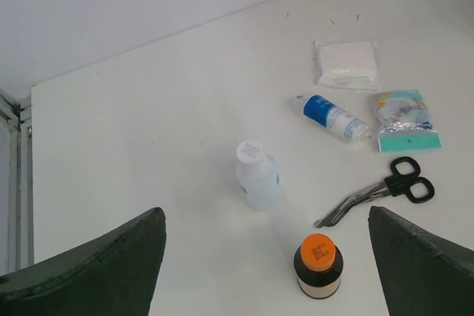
To grasp the cap located at (251, 153), what opening width is needed? No need to be exact.
Somewhere near 27 mm.

Work out how far the cap located at (251, 153) is from the orange-capped bottle located at (317, 260). No need to be exact.
Straight line: 121 mm.

